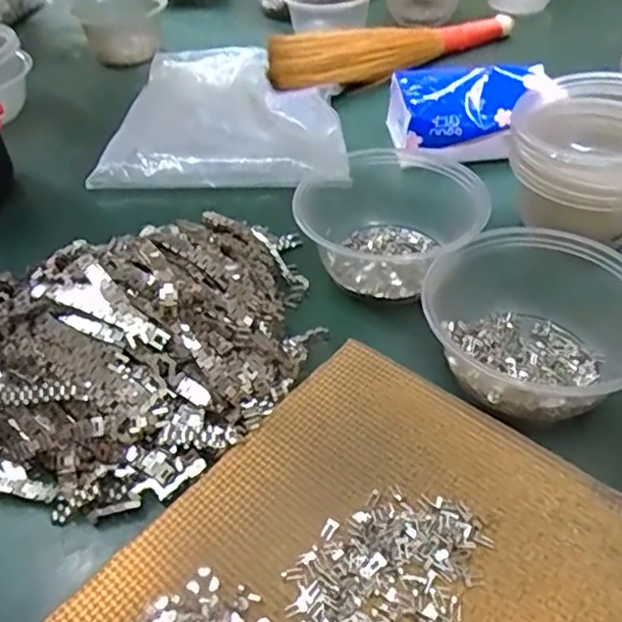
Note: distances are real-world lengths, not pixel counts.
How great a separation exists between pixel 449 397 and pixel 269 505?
130 mm

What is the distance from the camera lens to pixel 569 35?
0.75 metres

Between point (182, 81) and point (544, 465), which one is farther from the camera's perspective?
point (182, 81)

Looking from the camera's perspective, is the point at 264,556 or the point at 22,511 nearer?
the point at 264,556

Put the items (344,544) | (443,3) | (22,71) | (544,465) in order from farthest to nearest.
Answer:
1. (443,3)
2. (22,71)
3. (544,465)
4. (344,544)

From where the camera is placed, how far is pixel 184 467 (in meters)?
0.36

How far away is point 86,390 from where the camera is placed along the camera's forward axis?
0.36 m

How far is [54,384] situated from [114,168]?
27.0 cm

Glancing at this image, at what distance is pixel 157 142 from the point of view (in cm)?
57.4

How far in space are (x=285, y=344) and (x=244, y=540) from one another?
0.420 feet

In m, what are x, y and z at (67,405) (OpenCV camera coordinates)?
(-0.139, 0.054, 0.358)

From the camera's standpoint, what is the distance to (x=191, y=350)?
0.37 meters

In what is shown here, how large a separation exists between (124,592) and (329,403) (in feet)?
0.50

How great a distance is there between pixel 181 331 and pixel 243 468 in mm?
89

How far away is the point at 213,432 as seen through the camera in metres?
0.36

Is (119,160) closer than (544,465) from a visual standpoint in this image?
No

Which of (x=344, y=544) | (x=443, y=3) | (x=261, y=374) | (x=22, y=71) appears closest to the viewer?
(x=344, y=544)

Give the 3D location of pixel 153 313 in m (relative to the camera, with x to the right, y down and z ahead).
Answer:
(-0.094, 0.001, 0.375)

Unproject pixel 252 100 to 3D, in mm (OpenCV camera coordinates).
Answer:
(-58, -211, 629)

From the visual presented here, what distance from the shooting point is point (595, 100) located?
46.5 centimetres

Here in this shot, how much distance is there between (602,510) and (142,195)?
0.44m

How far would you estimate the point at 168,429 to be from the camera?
36.2 cm

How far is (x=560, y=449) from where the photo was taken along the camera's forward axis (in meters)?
0.40
